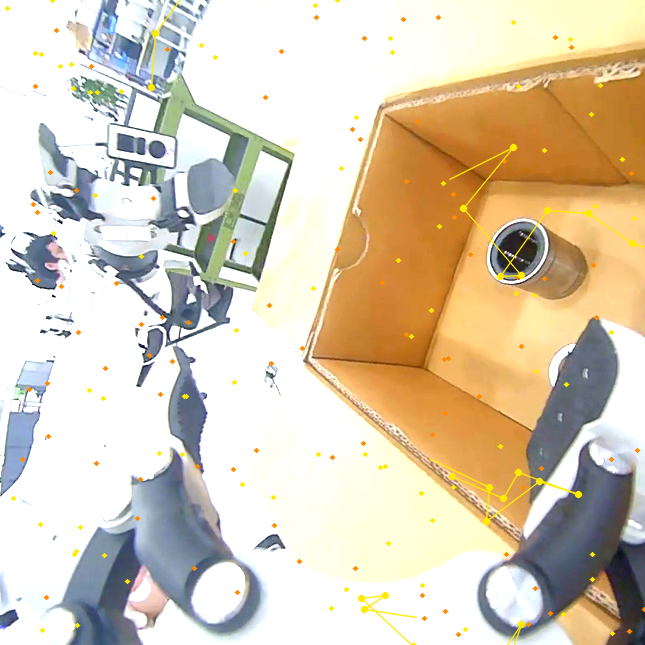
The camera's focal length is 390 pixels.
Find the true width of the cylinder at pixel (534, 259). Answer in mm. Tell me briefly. About 47 millimeters.
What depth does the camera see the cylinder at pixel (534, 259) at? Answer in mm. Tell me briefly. Roughly 283 millimeters from the viewpoint.
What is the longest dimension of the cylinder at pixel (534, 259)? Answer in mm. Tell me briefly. 86 millimeters.
